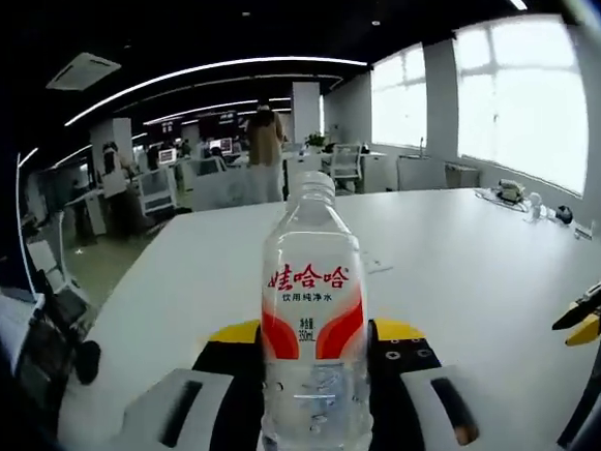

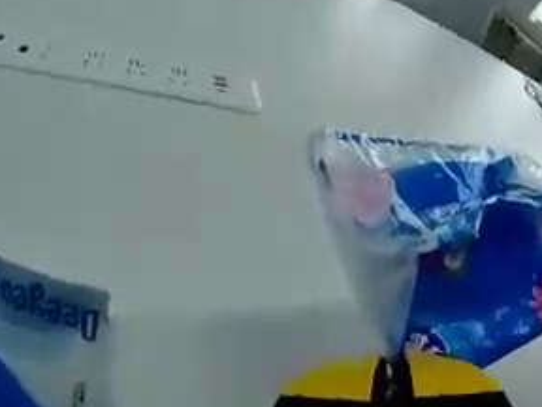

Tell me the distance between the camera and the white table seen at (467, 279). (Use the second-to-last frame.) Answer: 0.39 m or so.
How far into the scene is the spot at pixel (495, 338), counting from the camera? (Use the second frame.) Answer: Roughly 0.14 m.
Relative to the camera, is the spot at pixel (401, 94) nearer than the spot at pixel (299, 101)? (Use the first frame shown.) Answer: Yes.
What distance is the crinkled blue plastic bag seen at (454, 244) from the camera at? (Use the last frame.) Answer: The crinkled blue plastic bag seen at (454, 244) sits about 0.14 m away.
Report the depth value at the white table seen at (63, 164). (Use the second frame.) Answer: Close to 0.24 m.
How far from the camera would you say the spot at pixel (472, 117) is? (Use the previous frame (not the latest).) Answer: 1.77 m.
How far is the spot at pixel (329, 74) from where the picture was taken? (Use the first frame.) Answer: Maybe 4.53 m.
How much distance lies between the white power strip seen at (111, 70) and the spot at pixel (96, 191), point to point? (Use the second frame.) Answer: They're about 0.13 m apart.
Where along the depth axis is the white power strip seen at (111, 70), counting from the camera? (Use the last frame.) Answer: 0.32 m or so.
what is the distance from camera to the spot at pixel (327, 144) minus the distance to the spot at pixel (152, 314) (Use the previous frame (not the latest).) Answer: 3.15 m.
